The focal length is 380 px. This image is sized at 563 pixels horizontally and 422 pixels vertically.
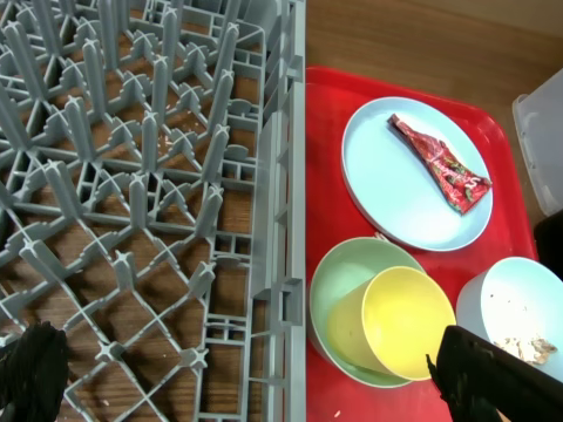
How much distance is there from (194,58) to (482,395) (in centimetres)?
37.5

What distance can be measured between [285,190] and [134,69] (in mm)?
203

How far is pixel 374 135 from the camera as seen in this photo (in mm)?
440

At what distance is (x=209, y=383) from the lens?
292mm

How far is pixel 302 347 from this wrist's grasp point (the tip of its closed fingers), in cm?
14.3

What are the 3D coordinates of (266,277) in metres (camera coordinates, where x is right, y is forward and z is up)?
(-0.011, 0.285, -0.049)

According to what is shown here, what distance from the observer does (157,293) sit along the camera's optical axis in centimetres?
30.5

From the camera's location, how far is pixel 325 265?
33.4 centimetres

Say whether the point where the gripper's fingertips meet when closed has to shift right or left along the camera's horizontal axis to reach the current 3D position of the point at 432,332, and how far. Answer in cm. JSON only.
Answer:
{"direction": "right", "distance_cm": 11.9}

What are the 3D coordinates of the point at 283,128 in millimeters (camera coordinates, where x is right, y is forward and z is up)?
(1, 323, 70)

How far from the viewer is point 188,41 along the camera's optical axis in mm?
399

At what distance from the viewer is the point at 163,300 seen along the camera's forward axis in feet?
1.00

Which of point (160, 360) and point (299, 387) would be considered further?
point (160, 360)

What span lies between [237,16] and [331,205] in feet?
0.79

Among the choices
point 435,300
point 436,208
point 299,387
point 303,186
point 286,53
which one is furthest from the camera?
point 436,208

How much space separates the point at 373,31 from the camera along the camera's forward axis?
523 millimetres

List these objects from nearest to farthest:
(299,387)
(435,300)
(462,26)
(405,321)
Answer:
(299,387) < (435,300) < (405,321) < (462,26)

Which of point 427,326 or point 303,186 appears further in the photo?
point 427,326

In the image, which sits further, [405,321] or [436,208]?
[436,208]

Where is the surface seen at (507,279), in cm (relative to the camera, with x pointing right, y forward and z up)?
(23.0, 40.4, -7.0)

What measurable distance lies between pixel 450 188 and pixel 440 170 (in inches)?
0.90

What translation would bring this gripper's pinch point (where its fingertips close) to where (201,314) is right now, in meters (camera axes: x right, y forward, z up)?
(-0.058, 0.213, -0.051)

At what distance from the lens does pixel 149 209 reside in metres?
0.32

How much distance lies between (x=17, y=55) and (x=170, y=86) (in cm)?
13.4

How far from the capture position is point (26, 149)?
0.976 ft

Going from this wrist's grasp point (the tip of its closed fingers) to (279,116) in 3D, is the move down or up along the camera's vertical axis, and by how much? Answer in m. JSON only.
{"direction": "up", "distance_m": 0.116}

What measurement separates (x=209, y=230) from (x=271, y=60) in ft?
0.65
